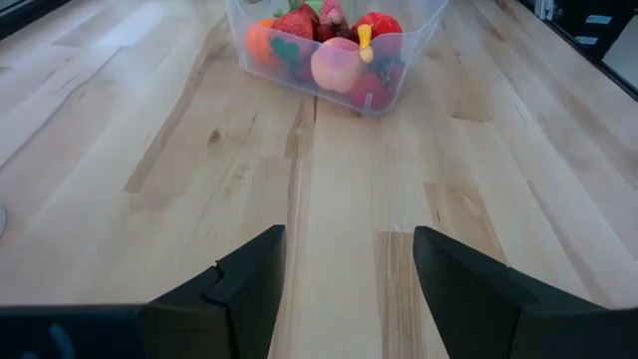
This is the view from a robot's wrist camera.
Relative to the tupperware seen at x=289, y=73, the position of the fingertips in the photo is lower.
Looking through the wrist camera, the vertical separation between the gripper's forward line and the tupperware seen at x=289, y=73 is 4.9 centimeters up.
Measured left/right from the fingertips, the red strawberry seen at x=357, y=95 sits 2.1 centimeters right.
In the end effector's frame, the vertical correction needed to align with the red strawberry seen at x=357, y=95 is 3.0 centimeters up.
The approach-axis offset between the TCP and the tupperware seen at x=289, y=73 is 21.9 centimeters.
